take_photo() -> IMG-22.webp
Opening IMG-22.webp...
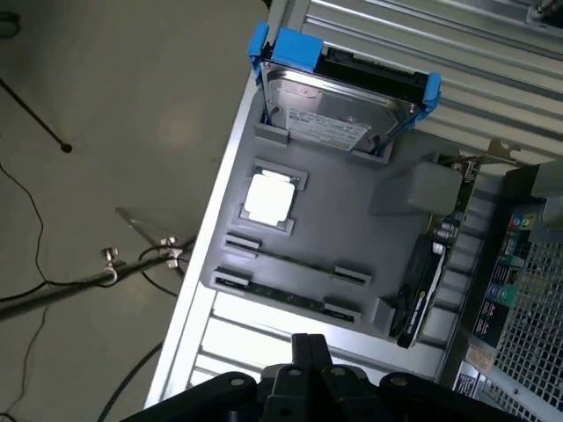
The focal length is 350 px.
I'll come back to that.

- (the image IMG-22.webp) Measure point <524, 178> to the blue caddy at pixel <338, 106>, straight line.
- Approx. 20.6 cm.
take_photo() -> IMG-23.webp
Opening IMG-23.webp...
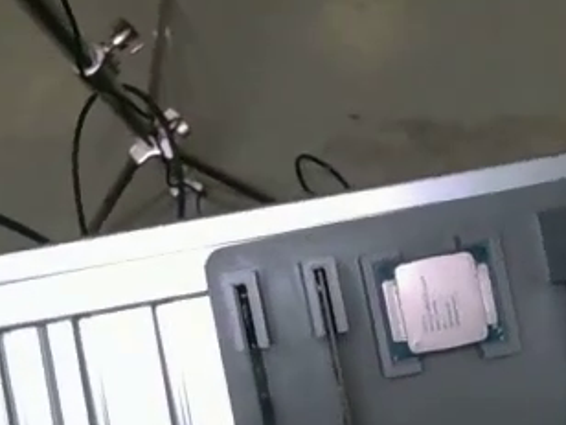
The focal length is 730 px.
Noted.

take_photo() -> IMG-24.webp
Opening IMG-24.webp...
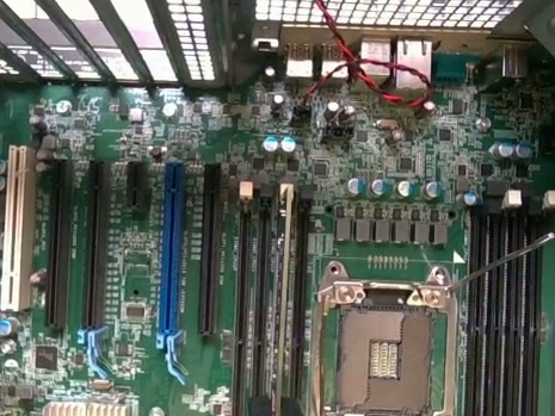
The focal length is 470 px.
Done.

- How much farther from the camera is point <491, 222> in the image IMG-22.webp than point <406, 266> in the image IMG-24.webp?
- 8.6 cm.
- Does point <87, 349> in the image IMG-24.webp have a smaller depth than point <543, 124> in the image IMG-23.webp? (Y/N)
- Y.
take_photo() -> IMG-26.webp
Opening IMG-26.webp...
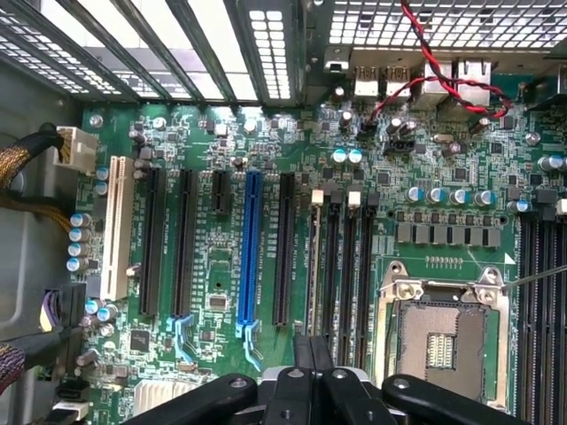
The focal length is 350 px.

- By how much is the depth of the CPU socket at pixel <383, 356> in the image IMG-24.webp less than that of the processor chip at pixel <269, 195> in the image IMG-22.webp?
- 8.2 cm.
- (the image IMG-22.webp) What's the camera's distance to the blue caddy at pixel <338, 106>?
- Approx. 22.5 cm.
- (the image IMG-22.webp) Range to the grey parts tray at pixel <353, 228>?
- Approx. 34.6 cm.
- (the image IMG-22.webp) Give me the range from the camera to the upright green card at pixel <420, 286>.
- Approx. 27.1 cm.
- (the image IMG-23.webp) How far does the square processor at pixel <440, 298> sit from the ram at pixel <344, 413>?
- Approx. 6.9 cm.
